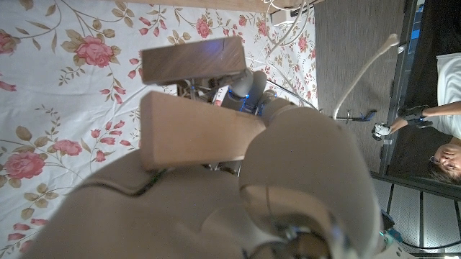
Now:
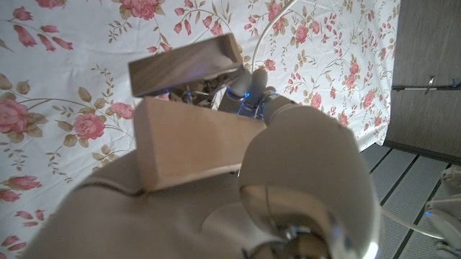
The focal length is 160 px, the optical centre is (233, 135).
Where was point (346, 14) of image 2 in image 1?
[277, 66]
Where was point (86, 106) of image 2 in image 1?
[24, 145]
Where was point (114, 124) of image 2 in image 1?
[57, 161]
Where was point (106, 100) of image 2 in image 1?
[49, 138]
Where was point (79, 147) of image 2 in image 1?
[9, 188]
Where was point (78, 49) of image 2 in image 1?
[22, 91]
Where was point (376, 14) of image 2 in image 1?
[300, 67]
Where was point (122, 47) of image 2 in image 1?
[72, 90]
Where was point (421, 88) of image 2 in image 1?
[343, 119]
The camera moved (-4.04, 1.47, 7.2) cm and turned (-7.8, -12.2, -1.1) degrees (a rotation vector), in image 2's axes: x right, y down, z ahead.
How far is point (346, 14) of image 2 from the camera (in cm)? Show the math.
Match in image 1: (277, 66)
Lens distortion: small, but non-square pixels can throw off triangulation
Depth ≈ 58.4 cm
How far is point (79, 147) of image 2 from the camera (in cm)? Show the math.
Match in image 1: (9, 188)
Lens distortion: small
Without the rotation = (9, 188) rotated by (7.8, 12.2, 1.1) degrees = (91, 153)
Parallax in x = 91 - 79 = 12 px
Pixels from centre = 91 - 233 = -142 px
Depth = (focal length * move right - pixels from centre * move ahead) / parallax = (160 * (-4.04) - (-142) * 7.2) / 12 = (-646.4 - (-1022.4)) / 12 = 376 / 12 = 31.3 cm
